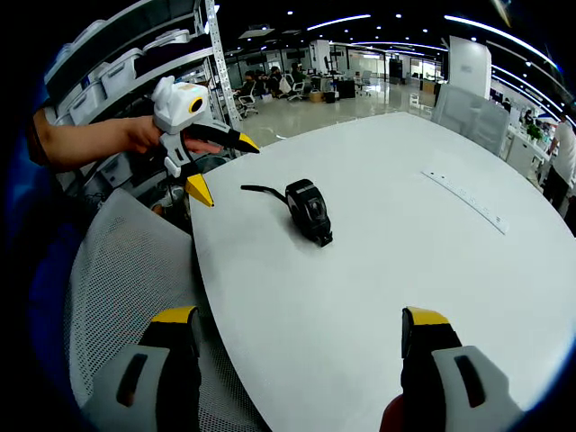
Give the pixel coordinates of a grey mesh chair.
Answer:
(126, 261)

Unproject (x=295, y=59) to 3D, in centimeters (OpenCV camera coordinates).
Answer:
(2.6, -502.0, 440.3)

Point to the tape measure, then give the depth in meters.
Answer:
(310,210), 0.296 meters

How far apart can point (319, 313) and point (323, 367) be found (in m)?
0.077

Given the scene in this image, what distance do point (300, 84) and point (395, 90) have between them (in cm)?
279.4

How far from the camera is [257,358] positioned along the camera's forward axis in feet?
0.659

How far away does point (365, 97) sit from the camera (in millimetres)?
4023

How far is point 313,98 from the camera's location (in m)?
3.900

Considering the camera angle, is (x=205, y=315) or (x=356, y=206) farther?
(x=356, y=206)

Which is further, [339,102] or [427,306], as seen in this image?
[339,102]

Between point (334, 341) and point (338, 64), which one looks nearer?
point (334, 341)

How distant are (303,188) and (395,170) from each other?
29.6 cm

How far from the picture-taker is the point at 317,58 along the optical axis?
3.894 m

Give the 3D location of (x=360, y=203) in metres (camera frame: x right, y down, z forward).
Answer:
(0.133, -0.034, 0.372)

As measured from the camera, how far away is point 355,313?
0.228m

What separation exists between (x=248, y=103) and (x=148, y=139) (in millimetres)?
4509

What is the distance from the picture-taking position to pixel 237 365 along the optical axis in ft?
0.635

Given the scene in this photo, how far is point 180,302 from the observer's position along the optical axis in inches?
9.85

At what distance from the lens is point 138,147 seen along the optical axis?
0.216 meters
